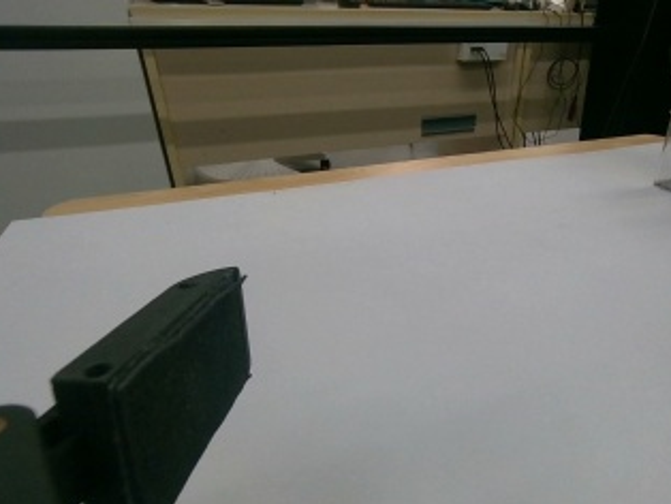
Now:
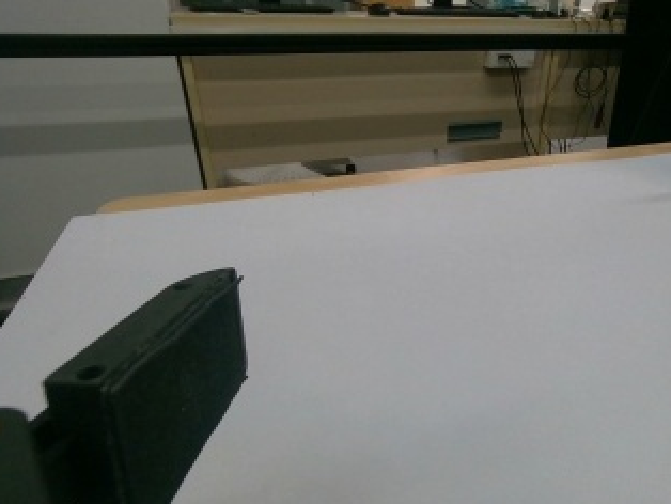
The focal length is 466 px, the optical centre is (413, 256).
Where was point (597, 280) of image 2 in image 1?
[565, 277]
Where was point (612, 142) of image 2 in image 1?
[584, 134]
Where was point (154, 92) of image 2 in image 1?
[116, 87]
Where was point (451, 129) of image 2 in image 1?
[426, 123]
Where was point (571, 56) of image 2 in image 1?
[543, 49]
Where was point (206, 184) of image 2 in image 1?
[173, 182]
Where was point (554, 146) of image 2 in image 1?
[528, 139]
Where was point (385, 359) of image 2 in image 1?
[346, 366]
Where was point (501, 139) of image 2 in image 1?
[475, 133]
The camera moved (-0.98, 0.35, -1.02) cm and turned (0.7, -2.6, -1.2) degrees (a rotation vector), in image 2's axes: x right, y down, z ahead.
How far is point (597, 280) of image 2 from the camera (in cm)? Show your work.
Match in image 1: (565, 277)
Lens distortion: small
Without the rotation = (565, 277) rotated by (-0.7, 2.6, 1.2) degrees = (588, 287)
Parallax in x = 588 - 597 = -9 px, too small to triangulate
Estimated depth: about 31.4 cm
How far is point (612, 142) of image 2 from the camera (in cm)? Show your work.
Match in image 1: (584, 134)
Lens distortion: small
Without the rotation = (584, 134) rotated by (-0.7, 2.6, 1.2) degrees = (610, 142)
Parallax in x = 610 - 612 = -2 px, too small to triangulate
Estimated depth: about 156.3 cm
